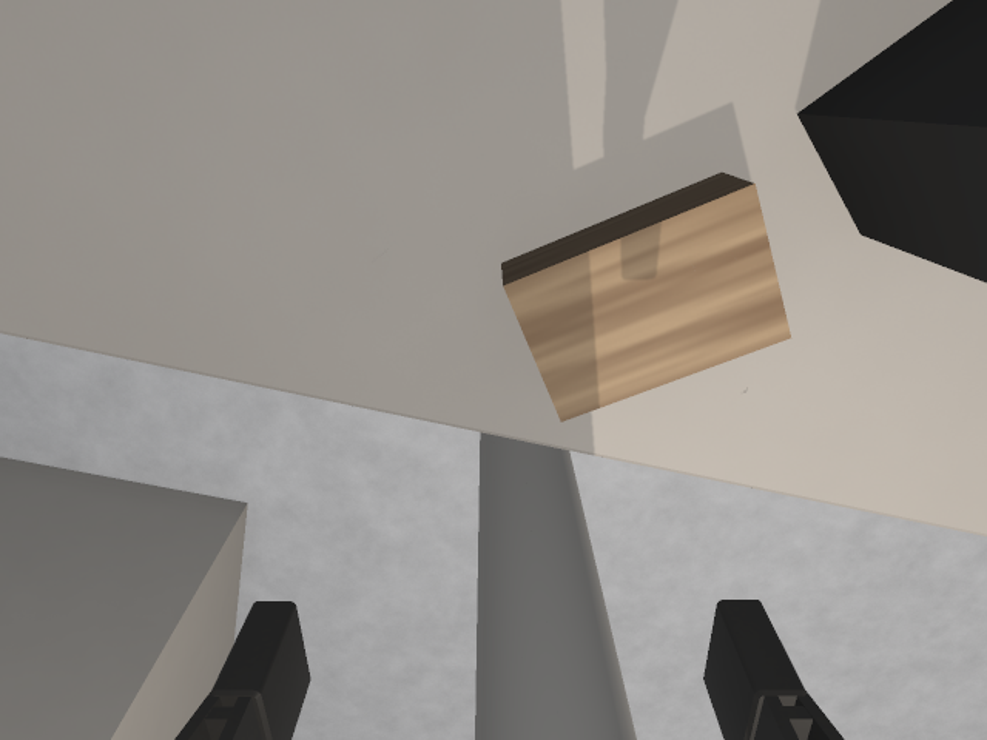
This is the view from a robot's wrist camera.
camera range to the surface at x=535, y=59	0.141 m.
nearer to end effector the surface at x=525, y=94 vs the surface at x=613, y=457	The surface at x=613, y=457.
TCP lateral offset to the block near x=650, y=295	0.033 m right.
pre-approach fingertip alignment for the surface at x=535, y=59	0.007 m right; 0.084 m up.
